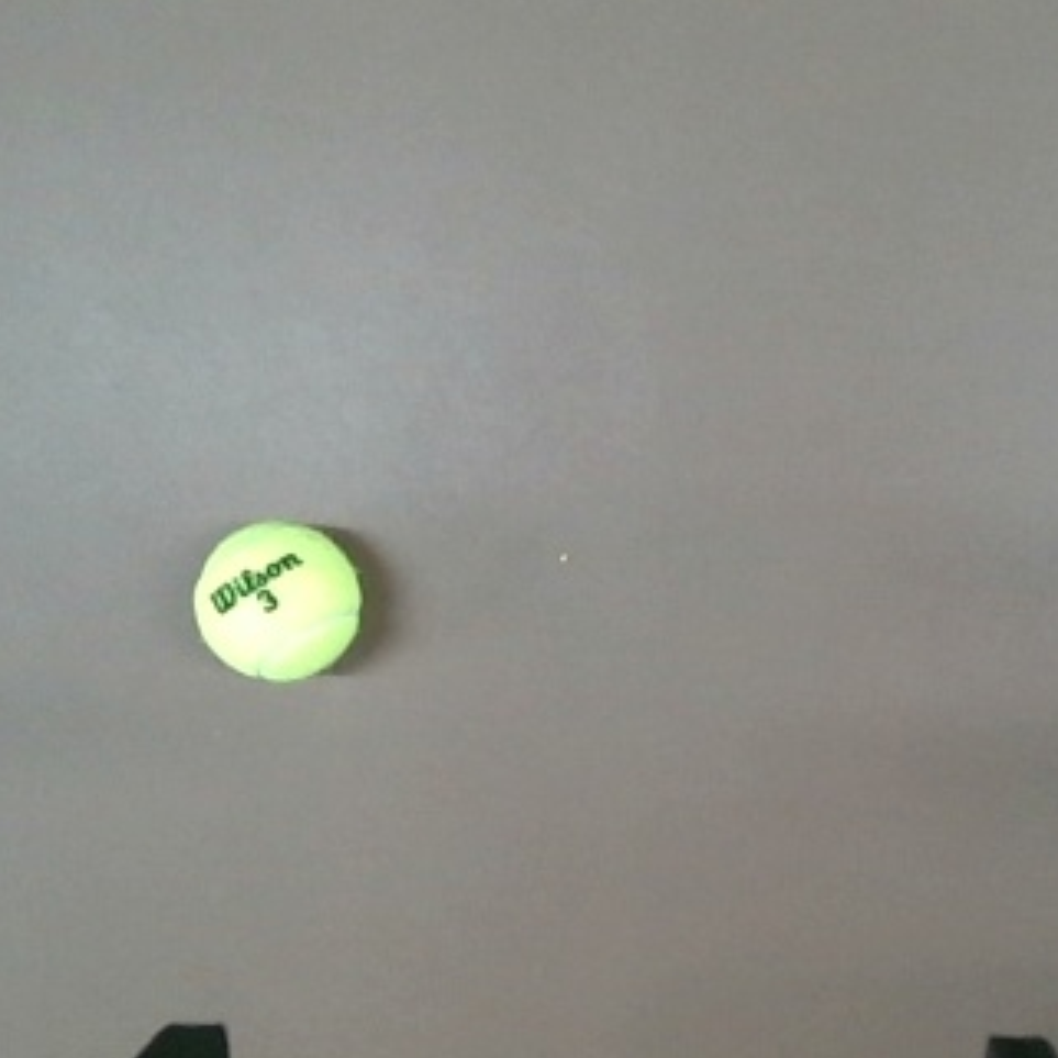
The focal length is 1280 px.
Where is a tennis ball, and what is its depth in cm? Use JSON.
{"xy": [278, 594], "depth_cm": 52.5}
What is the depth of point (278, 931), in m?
0.605
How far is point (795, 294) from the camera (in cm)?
56.2
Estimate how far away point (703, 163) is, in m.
0.556
